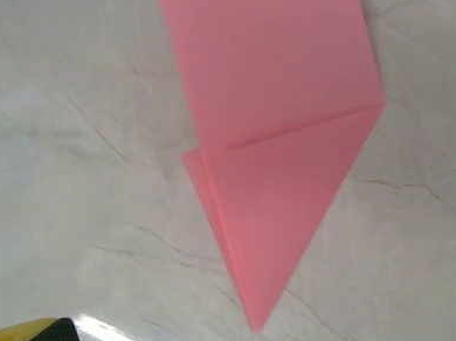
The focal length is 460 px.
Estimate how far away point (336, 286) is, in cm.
22.4
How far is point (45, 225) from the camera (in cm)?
25.4
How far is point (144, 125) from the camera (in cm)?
25.2
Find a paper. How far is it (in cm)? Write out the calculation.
Position in the image: (261, 5)
Edge pixels: (199, 137), (382, 105)
Size in pixels = sqrt((382 - 199)**2 + (137 - 105)**2) = 186 px
True size ~ 9.2 cm
Distance from the camera = focal length * true size / size in pixels = 460 * 9.2 / 186 = 22.8 cm
